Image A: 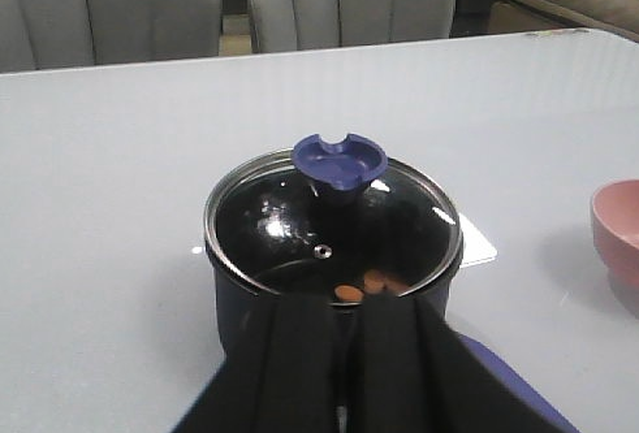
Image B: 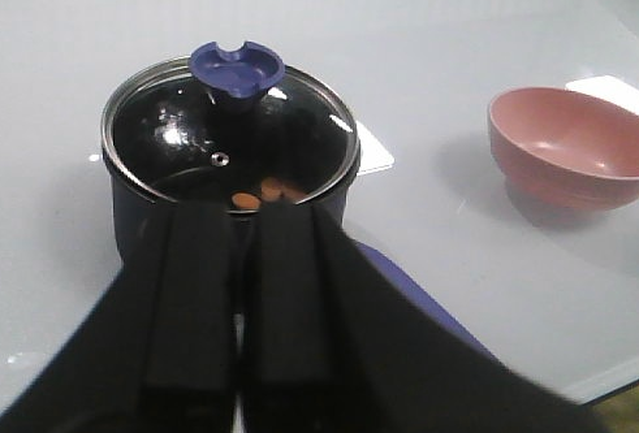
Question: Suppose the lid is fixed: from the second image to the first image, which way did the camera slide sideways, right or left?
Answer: left

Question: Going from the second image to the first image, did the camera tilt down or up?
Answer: up

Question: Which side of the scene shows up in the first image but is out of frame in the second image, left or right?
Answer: left

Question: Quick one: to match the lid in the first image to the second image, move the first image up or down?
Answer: up

